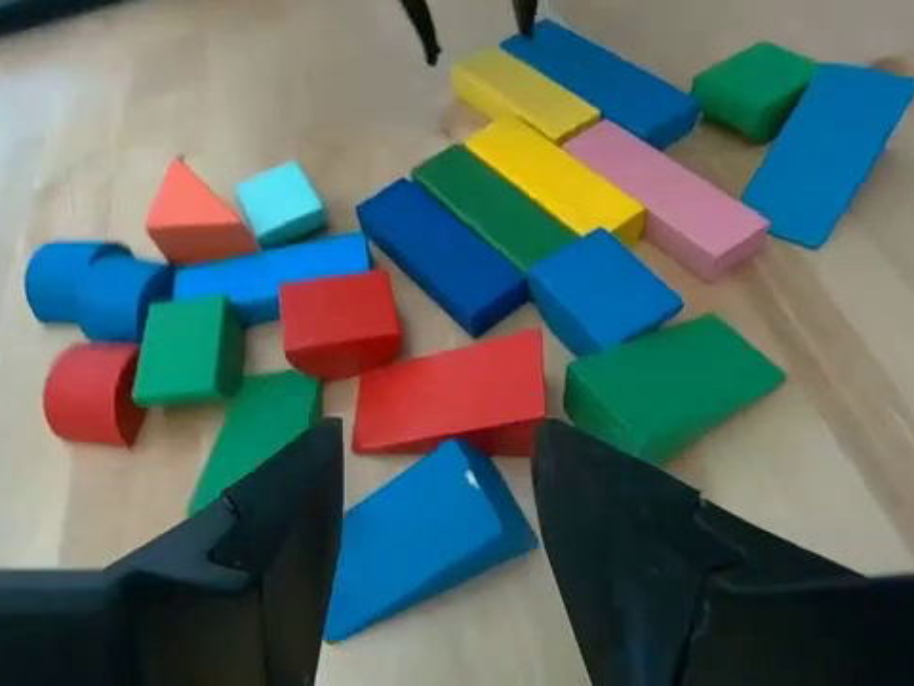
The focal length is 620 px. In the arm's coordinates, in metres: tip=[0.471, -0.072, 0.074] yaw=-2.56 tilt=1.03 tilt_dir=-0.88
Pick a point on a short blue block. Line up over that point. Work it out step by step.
Short blue block: pixel (438, 526)
Going straight down, the gripper lands at: (461, 559)
Error right in the image ≈ -0.005 m
Error up in the image ≈ 0.008 m
Image right, in the arm's axes = (cos(yaw), sin(yaw)) = (cos(-2.56), sin(-2.56)) = (-0.836, -0.549)
Image up, in the arm's axes = (-sin(yaw), cos(yaw)) = (0.549, -0.836)
Move = error right × image right + error up × image up = -0.005 × (-0.836, -0.549) + 0.008 × (0.549, -0.836) = (0.009, -0.004) m
New position = tip + move = (0.471, -0.072) + (0.009, -0.004) = (0.480, -0.076) m
Distance to move = √(0.009² + (-0.004)²) = 0.010 m
Lined up before moving (within 0.02 m)? 0.010 < 0.02, so yes
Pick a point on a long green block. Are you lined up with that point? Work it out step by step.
Long green block: pixel (654, 391)
Going straight down, the gripper lands at: (461, 559)
Error right in the image ≈ 0.054 m
Error up in the image ≈ 0.040 m
Image right, in the arm's axes = (cos(yaw), sin(yaw)) = (cos(-2.56), sin(-2.56)) = (-0.836, -0.549)
Image up, in the arm's axes = (-sin(yaw), cos(yaw)) = (0.549, -0.836)
Move = error right × image right + error up × image up = 0.054 × (-0.836, -0.549) + 0.040 × (0.549, -0.836) = (-0.023, -0.063) m
New position = tip + move = (0.471, -0.072) + (-0.023, -0.063) = (0.448, -0.135) m
Distance to move = √((-0.023)² + (-0.063)²) = 0.067 m
Lined up (within 0.02 m)? 0.067 ≥ 0.02, so no
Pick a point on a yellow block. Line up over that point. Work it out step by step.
Yellow block: pixel (501, 84)
Going straight down, the gripper lands at: (461, 559)
Error right in the image ≈ 0.032 m
Error up in the image ≈ 0.197 m
Image right, in the arm's axes = (cos(yaw), sin(yaw)) = (cos(-2.56), sin(-2.56)) = (-0.836, -0.549)
Image up, in the arm's axes = (-sin(yaw), cos(yaw)) = (0.549, -0.836)
Move = error right × image right + error up × image up = 0.032 × (-0.836, -0.549) + 0.197 × (0.549, -0.836) = (0.081, -0.182) m
New position = tip + move = (0.471, -0.072) + (0.081, -0.182) = (0.552, -0.254) m
Distance to move = √(0.081² + (-0.182)²) = 0.199 m
Lined up before moving (within 0.02 m)? 0.199 ≥ 0.02, so no
